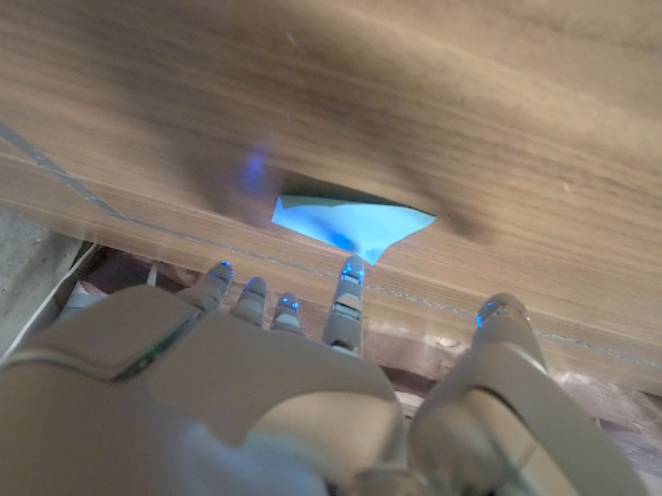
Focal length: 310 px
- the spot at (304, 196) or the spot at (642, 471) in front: The spot at (304, 196).
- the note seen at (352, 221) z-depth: 0.164 m.
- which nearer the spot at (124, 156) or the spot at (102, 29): The spot at (102, 29).
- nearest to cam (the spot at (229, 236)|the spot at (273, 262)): The spot at (229, 236).
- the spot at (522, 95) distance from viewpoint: 0.080 m.
